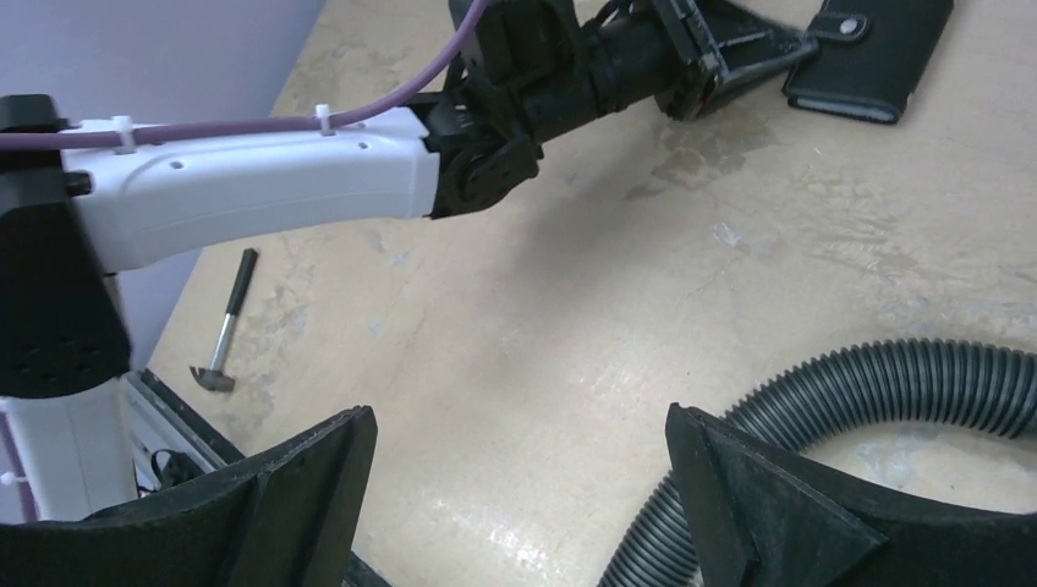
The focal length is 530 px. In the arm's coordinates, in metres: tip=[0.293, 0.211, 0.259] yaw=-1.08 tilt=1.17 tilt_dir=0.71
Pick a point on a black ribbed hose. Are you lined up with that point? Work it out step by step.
Black ribbed hose: at (948, 382)
Where the gripper would land if lowered straight down: (692, 475)
Error right in the picture ≈ 0.142 m
Error up in the picture ≈ 0.037 m
Picture right, in the arm's axes = (cos(yaw), sin(yaw)) = (cos(-1.08), sin(-1.08)) = (0.471, -0.882)
Picture up, in the arm's axes = (-sin(yaw), cos(yaw)) = (0.882, 0.471)
Move = error right × picture right + error up × picture up = 0.142 × (0.471, -0.882) + 0.037 × (0.882, 0.471) = (0.100, -0.108) m
Goal = tip + move = (0.293, 0.211) + (0.100, -0.108) = (0.393, 0.103) m
Distance to move = √(0.100² + (-0.108)²) = 0.147 m
Lined up (within 0.02 m)? 0.147 ≥ 0.02, so no
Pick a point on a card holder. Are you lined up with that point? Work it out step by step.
Card holder: at (876, 36)
Where the gripper would land if lowered straight down: (692, 475)
Error right in the picture ≈ 0.165 m
Error up in the picture ≈ 0.275 m
Picture right, in the arm's axes = (cos(yaw), sin(yaw)) = (cos(-1.08), sin(-1.08)) = (0.471, -0.882)
Picture up, in the arm's axes = (-sin(yaw), cos(yaw)) = (0.882, 0.471)
Move = error right × picture right + error up × picture up = 0.165 × (0.471, -0.882) + 0.275 × (0.882, 0.471) = (0.320, -0.016) m
Goal = tip + move = (0.293, 0.211) + (0.320, -0.016) = (0.613, 0.195) m
Distance to move = √(0.320² + (-0.016)²) = 0.320 m
Lined up (within 0.02 m)? 0.320 ≥ 0.02, so no
